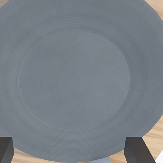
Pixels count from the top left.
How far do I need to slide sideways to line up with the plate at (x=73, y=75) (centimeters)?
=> right: 0.6cm
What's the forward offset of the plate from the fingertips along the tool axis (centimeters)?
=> 11.8cm
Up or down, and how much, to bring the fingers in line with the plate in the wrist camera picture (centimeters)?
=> up: 1.5cm
